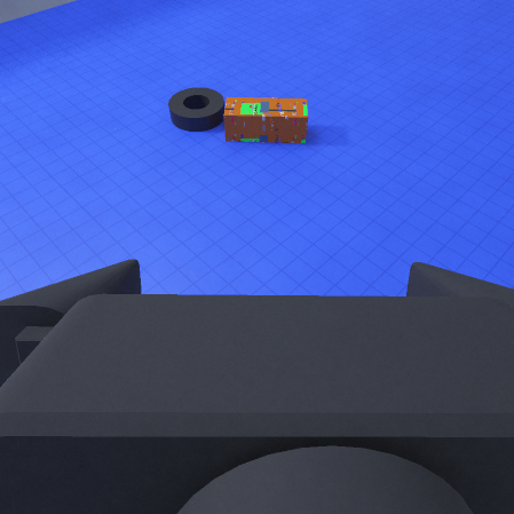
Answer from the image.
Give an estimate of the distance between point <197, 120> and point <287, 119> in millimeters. about 107 millimetres
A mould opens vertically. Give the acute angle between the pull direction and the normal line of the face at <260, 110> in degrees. about 2 deg
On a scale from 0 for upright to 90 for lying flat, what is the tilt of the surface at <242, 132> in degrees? about 0 deg
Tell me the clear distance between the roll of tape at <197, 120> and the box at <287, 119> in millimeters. about 8 millimetres
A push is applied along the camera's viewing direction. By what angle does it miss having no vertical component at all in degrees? about 52 deg
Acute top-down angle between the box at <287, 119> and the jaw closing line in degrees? about 3 deg
